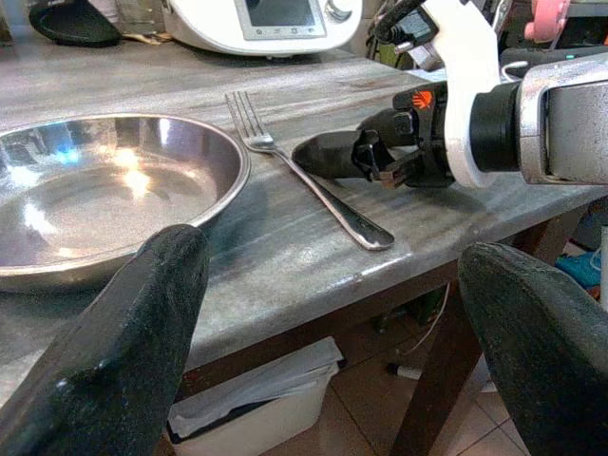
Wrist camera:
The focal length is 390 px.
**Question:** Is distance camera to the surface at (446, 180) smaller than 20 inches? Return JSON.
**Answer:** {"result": true}

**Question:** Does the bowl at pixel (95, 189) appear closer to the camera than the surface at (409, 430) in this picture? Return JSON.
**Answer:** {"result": true}

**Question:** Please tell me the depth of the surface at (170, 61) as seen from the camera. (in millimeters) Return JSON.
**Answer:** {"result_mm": 510}

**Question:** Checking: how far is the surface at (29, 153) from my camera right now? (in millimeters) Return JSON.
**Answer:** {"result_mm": 222}

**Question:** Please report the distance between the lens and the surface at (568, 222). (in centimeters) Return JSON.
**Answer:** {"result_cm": 32.9}

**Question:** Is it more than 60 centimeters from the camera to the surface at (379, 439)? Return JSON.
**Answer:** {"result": true}

